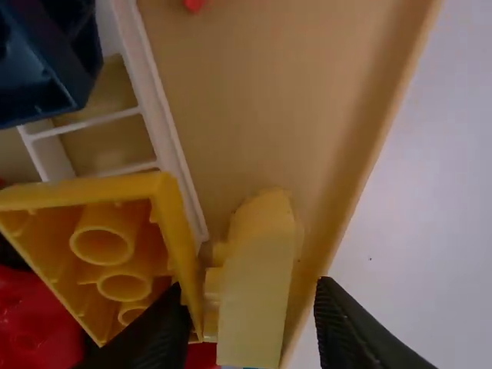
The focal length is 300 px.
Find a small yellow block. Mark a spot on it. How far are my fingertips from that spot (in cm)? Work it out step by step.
Where the fingertips would meet: pixel (254, 296), depth ≈ 9.5 cm
Small yellow block: pixel (257, 307), depth ≈ 8.4 cm
Forward = object depth - fingertip depth = 8.4 - 9.5 = -1.1 cm
Right of the fingertips ≈ 0.1 cm
Down from the fingertips ≈ -0.1 cm
Straight-line distance = √(forward² + right² + down²) = √((-1.1)² + 0.1² + (-0.1)²) = 1.1 cm
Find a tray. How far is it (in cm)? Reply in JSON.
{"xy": [292, 78], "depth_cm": 9.4}
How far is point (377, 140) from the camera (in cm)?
9.7
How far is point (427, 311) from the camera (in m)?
0.13
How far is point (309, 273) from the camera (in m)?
0.11
